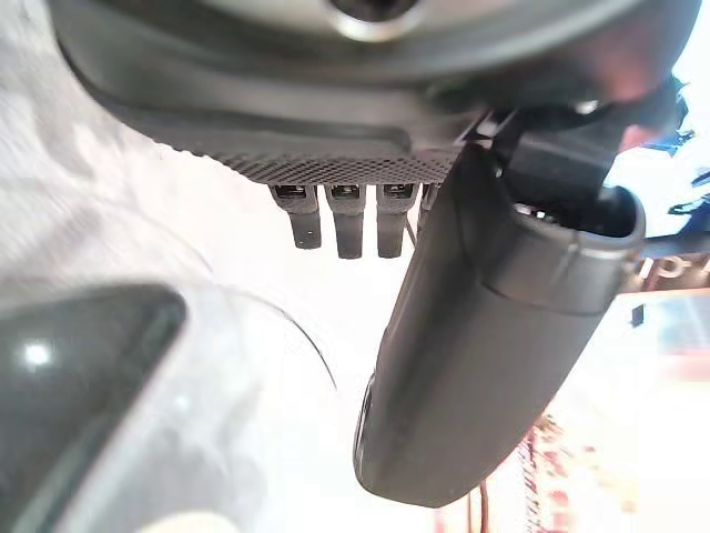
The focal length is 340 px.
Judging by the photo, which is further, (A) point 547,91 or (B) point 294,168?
(B) point 294,168

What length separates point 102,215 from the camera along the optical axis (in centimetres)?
52.3

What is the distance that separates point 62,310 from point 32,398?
0.051 m

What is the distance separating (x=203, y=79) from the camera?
0.152 ft

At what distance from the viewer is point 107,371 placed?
0.222 meters

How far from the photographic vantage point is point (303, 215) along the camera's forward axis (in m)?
0.151

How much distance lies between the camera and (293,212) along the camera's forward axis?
0.149 meters

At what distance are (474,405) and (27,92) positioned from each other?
68.1 centimetres

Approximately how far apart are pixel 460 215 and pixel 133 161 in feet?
2.291

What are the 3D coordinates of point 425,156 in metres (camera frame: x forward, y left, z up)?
(0.066, -0.011, 0.024)

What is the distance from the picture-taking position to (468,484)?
0.081 meters

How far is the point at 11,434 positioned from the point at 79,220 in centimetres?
43.1

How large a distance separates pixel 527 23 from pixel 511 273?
0.030 m

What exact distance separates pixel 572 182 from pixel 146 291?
0.290 metres

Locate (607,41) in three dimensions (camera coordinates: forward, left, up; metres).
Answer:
(0.039, -0.028, 0.028)

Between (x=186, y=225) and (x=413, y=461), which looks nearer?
(x=413, y=461)

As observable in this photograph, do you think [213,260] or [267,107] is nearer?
[267,107]

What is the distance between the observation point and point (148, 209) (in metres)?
0.591

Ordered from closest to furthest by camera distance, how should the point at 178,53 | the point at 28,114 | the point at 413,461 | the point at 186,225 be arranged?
the point at 178,53 → the point at 413,461 → the point at 28,114 → the point at 186,225

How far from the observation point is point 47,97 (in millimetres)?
470

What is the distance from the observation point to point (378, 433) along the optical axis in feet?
0.261

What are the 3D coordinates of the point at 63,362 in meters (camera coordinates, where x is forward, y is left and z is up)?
(0.203, 0.185, -0.049)

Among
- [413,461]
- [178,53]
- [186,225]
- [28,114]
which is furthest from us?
[186,225]
